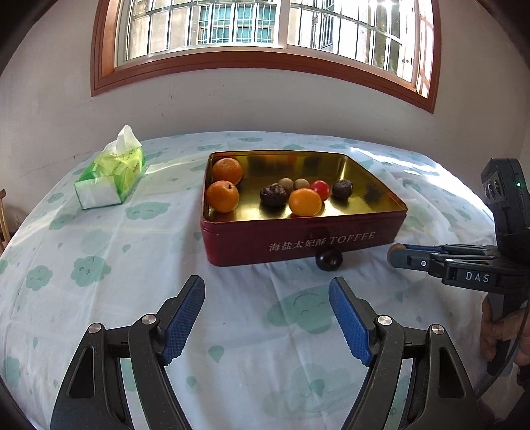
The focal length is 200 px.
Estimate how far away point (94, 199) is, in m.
0.239
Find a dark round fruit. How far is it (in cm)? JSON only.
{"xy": [329, 260], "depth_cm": 18.0}
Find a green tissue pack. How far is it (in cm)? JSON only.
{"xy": [111, 175], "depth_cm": 23.3}
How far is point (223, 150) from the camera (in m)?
0.442
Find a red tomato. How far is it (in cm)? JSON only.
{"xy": [320, 189], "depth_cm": 27.5}
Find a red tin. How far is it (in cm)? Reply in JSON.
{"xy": [298, 241], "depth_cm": 18.6}
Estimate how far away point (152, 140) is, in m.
0.506
